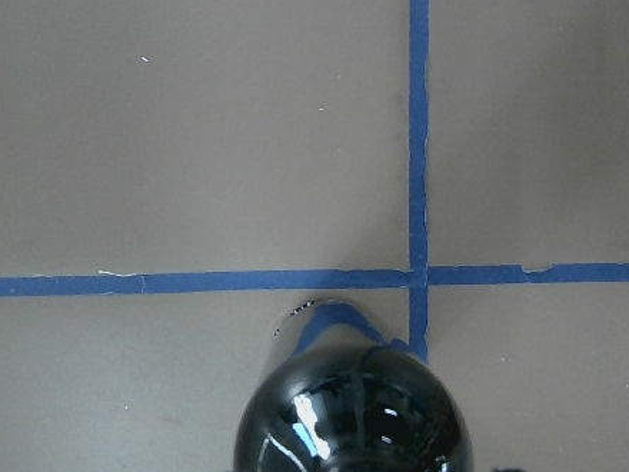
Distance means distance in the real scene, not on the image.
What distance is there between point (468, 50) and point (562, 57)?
49mm

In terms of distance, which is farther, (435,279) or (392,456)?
(435,279)

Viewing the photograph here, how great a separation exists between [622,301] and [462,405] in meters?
0.101

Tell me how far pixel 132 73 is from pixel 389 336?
0.189m

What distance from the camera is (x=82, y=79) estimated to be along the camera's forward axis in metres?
0.339

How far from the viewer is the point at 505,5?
339 mm

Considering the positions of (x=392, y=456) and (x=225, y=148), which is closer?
(x=392, y=456)

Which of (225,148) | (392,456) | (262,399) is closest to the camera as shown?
(392,456)

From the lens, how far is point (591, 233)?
34.5cm

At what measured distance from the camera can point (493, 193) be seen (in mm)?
344

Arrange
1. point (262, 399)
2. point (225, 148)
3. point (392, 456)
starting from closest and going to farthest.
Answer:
point (392, 456) → point (262, 399) → point (225, 148)

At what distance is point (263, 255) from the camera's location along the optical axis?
1.129 ft

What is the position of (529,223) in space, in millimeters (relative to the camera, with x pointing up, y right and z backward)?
(6, 113, -345)

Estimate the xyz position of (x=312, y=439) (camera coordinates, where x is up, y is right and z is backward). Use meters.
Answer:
(-0.057, -0.001, -0.182)

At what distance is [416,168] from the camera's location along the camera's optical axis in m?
0.343

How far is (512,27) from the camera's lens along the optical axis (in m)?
0.340

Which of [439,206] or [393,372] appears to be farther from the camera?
[439,206]

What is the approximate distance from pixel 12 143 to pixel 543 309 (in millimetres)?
289

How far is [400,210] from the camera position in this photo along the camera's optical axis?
344 mm

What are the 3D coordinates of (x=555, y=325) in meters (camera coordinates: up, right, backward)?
(-0.047, 0.128, -0.347)

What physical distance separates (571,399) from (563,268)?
0.233 feet

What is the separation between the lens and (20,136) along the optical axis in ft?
1.117

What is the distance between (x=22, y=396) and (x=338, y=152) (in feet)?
0.686
